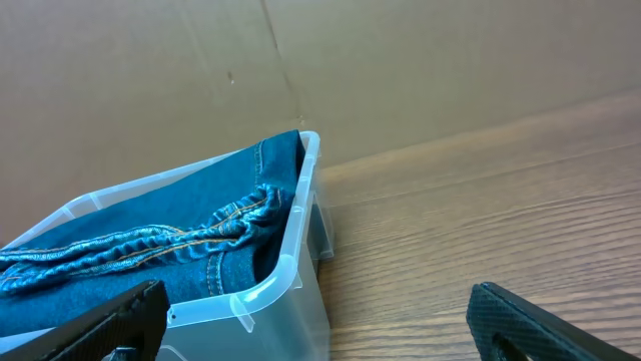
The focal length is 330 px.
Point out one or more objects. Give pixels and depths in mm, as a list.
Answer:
- jeans (151, 252): 247 mm

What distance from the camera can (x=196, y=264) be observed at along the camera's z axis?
22.9 cm

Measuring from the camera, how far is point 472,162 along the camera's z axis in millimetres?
493

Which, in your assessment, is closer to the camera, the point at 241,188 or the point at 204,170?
the point at 241,188

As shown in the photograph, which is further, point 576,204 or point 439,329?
point 576,204

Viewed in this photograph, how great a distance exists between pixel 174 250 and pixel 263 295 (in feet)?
0.299

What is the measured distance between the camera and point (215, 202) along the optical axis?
0.353 metres

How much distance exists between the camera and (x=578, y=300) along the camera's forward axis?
0.853ft

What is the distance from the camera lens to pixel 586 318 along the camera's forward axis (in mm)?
247

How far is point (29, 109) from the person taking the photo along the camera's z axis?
2.119 ft

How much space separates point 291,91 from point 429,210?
325 millimetres

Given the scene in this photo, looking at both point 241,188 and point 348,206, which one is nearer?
point 241,188

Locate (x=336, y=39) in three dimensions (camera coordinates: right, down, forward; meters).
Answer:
(0.031, -0.236, 0.549)

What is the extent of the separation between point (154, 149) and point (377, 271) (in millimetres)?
530

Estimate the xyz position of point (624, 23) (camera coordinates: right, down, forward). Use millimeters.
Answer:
(482, -244, 508)

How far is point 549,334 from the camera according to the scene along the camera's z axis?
6.3 cm

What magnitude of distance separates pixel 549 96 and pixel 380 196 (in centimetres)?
36.1

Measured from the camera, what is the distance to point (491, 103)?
1.890ft
